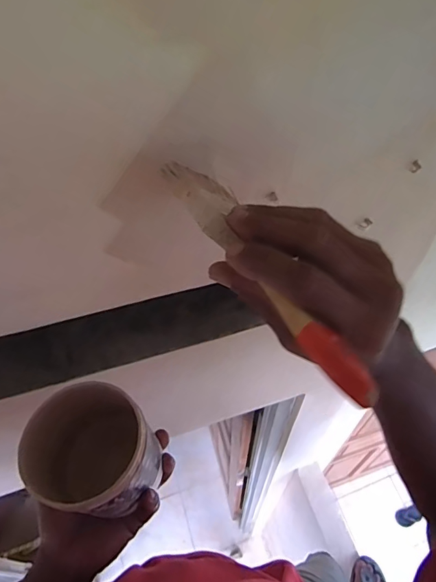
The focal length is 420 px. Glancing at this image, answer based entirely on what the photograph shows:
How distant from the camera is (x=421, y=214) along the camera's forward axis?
465mm

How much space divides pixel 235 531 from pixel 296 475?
134.9 cm

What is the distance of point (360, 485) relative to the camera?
8.011 ft

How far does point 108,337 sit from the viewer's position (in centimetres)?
57.4

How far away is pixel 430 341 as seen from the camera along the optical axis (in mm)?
867

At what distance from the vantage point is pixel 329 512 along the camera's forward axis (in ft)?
4.360

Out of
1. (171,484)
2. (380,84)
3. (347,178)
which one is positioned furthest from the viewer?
(171,484)

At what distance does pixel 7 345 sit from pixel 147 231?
28.7cm

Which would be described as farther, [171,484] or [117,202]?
[171,484]

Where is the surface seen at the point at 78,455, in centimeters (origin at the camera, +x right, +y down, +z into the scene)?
(-15.3, 18.3, 50.2)

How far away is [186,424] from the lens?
0.802 metres

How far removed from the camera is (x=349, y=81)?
31.6 centimetres

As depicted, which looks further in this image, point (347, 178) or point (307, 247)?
point (347, 178)

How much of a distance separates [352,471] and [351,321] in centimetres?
258.8

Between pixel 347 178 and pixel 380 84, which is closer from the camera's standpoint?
pixel 380 84

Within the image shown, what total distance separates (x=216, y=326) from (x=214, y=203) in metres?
0.308

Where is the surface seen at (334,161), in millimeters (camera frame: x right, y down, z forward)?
(106, -117, 371)

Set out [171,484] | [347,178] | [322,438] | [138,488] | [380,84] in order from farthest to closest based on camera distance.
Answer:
[171,484] → [322,438] → [138,488] → [347,178] → [380,84]

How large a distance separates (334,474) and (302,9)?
271.8cm

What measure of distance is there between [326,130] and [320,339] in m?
0.214

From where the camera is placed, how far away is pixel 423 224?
488 millimetres

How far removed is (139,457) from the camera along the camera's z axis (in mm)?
396

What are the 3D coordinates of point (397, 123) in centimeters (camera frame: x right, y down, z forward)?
(16.0, -15.0, 35.7)
